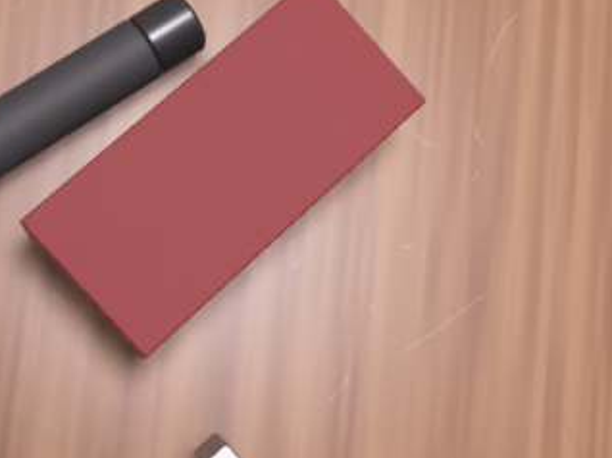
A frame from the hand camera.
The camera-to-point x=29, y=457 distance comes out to 171 millimetres.
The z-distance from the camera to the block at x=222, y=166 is 166 millimetres.
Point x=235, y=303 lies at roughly 184 millimetres from the camera.
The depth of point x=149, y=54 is 175 millimetres.
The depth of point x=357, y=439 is 185 millimetres.
